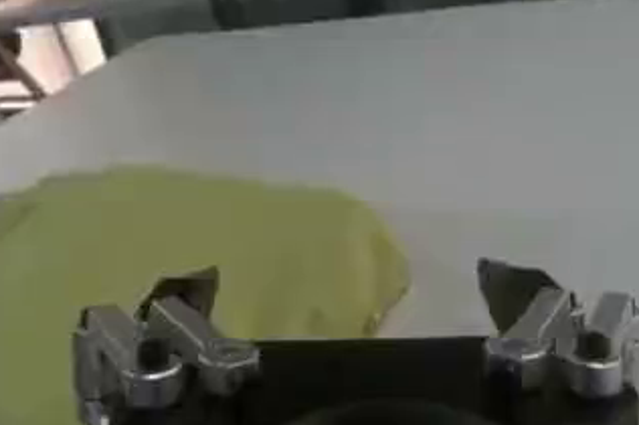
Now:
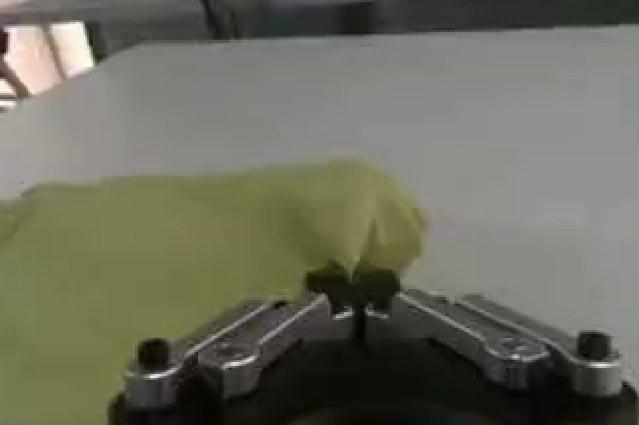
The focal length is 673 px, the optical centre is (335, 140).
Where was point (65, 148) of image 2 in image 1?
[83, 143]
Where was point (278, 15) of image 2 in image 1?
[283, 0]
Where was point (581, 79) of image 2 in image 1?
[575, 47]
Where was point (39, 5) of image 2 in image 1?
[48, 4]
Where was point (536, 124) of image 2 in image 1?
[532, 93]
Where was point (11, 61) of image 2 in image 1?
[24, 62]
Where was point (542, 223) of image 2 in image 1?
[537, 187]
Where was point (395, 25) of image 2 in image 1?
[400, 3]
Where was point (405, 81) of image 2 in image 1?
[406, 59]
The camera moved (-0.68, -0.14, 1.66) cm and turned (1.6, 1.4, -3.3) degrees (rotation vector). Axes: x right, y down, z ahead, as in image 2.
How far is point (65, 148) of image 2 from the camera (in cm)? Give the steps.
In image 1: (83, 143)
Lens distortion: small
Corrected for the turn = (83, 143) rotated by (-1.6, -1.4, 3.3) degrees = (64, 147)
Shift in x = 64 - 65 = -1 px, too small to triangulate
Depth ≈ 51.4 cm
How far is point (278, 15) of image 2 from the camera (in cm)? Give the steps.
In image 1: (283, 0)
Lens distortion: small
Corrected for the turn = (283, 0) rotated by (-1.6, -1.4, 3.3) degrees = (274, 16)
Shift in x = 274 - 278 = -4 px, too small to triangulate
Depth ≈ 128.0 cm
